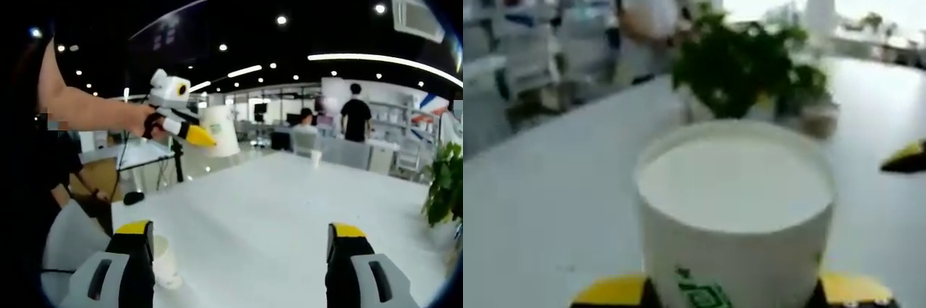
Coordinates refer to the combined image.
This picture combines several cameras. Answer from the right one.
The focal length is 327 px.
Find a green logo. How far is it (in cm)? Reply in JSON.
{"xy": [703, 299], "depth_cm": 7.5}
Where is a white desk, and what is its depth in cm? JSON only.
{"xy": [475, 266], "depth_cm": 38.5}
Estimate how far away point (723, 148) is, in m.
0.095
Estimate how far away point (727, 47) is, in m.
0.701
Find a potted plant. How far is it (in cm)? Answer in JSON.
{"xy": [740, 66], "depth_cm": 69.1}
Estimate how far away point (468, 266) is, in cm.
38.1
